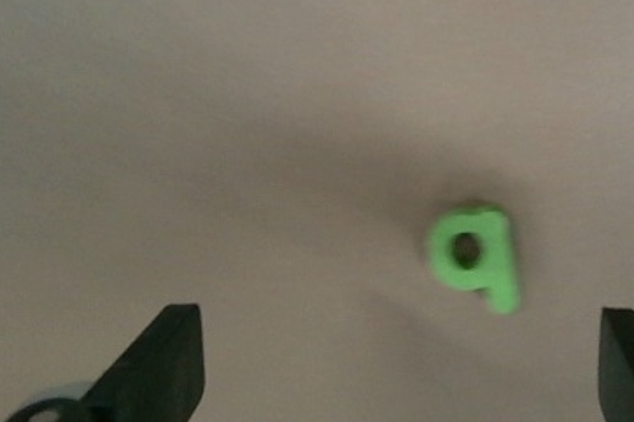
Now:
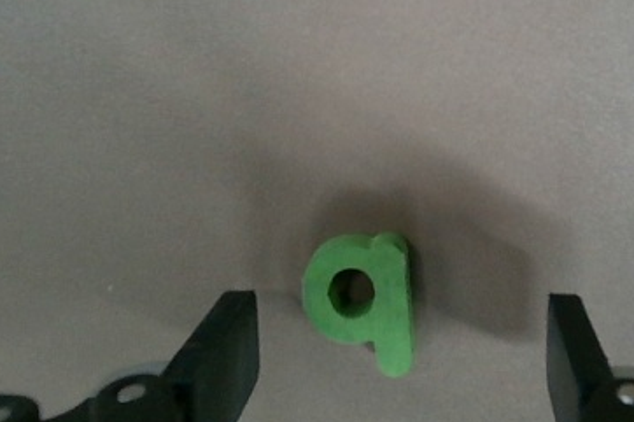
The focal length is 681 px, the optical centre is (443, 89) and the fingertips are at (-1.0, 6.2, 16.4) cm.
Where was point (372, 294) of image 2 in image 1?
[482, 250]
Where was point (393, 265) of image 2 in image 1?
[498, 227]
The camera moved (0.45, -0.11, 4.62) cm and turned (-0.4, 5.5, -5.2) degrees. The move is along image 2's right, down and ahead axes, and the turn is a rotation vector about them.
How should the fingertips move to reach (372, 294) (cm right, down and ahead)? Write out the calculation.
Match in image 1: (482, 250)
Lens distortion: small
With the camera's turn undone = (482, 250) rotated by (0.4, -5.5, 5.2) degrees = (402, 245)
Disparity in y = 245 − 294 = -49 px
Pixels from centre = 245 − 89 = 156 px
Depth = (focal length × move down − pixels from centre × move ahead) / disparity = (681 × (-0.11) − 156 × 4.62) / (-49) = (-74.91 − 720.72) / (-49) = -795.63 / (-49) = 16.2 cm
Right of the camera = (x − centre x) × depth / focal length = (372 − 443) × 16.2 / 681 = -1.7 cm
Down from the camera = (y − centre y) × depth / focal length = (294 − 89) × 16.2 / 681 = 4.9 cm
From the fingertips = (right, down, depth) − fingertips = (-1.7, 4.9, 16.2) − (-1.0, 6.2, 16.4) = (-0.7, -1.3, -0.2) cm
If I closed now, would that point be between the fingertips? maybe
